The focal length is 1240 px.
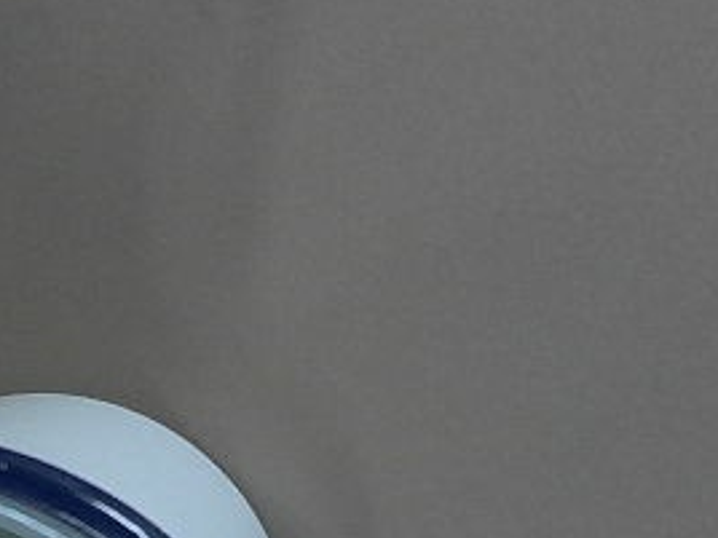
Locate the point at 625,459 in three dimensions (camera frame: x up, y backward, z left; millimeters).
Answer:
(-38, -257, -53)

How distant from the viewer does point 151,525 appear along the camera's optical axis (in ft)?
0.558

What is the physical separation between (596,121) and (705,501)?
79 millimetres

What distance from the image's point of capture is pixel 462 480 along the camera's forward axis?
256 millimetres

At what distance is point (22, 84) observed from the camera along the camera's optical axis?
0.251m

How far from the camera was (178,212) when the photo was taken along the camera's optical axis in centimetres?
25.3

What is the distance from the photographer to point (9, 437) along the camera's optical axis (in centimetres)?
22.6

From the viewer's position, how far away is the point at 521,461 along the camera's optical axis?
256 mm

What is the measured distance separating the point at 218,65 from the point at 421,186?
48 mm

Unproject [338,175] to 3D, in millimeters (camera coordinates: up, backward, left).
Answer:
(19, -254, 4)

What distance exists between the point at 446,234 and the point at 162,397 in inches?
2.63

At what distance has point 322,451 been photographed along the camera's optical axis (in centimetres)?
25.5

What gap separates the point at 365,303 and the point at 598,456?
5.5 cm

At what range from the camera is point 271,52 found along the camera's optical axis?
0.252 metres

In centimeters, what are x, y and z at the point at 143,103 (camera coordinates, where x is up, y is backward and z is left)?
(3.4, -25.2, 4.4)

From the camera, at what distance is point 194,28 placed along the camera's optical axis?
0.826 feet

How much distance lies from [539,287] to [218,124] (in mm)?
73

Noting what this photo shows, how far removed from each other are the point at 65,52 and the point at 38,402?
0.072 meters
